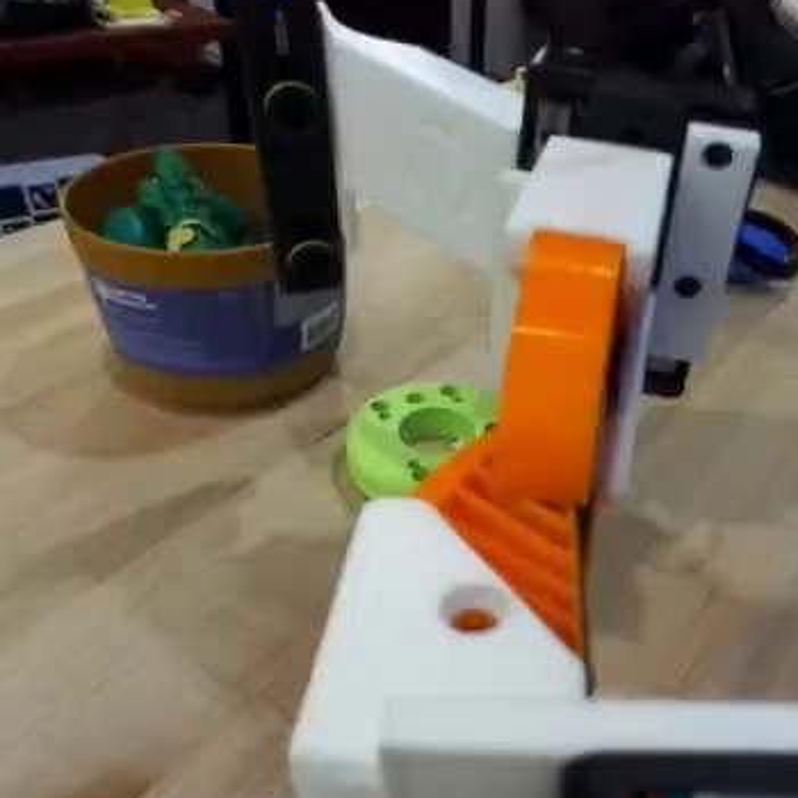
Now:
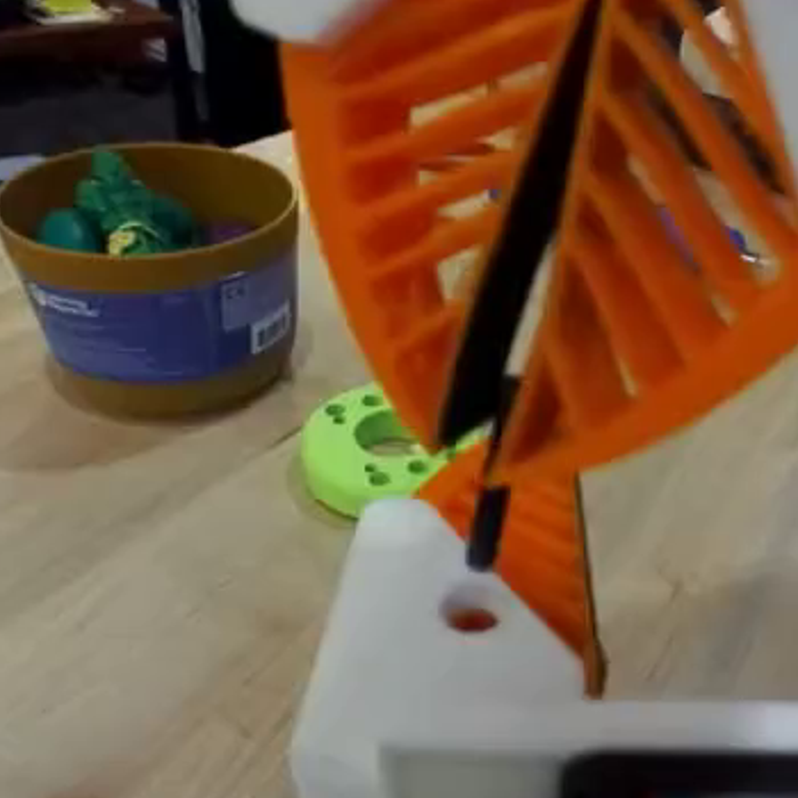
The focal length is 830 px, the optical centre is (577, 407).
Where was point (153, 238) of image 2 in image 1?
[210, 235]
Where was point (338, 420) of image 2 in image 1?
[383, 416]
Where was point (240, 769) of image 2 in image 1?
[282, 752]
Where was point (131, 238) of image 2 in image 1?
[189, 234]
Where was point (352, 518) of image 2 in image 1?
hidden
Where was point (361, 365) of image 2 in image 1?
[405, 364]
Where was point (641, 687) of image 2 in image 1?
[671, 687]
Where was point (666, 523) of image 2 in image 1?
[704, 526]
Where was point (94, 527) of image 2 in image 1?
[147, 514]
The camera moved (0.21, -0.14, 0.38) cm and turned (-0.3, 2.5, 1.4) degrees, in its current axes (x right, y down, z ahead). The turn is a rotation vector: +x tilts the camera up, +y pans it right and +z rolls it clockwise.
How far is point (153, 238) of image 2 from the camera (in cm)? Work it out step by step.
In image 1: (210, 235)
Lens distortion: small
With the camera's turn undone = (210, 235) rotated by (0.3, -2.5, -1.4) degrees = (161, 237)
Shift in x = 161 - 153 = 8 px, too small to triangulate
Estimated depth: about 40.9 cm
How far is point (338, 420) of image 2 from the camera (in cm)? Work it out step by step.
In image 1: (383, 416)
Lens distortion: small
With the camera's turn undone = (383, 416) rotated by (0.3, -2.5, -1.4) degrees = (345, 417)
Shift in x = 345 - 338 = 7 px, too small to triangulate
Estimated depth: about 41.3 cm
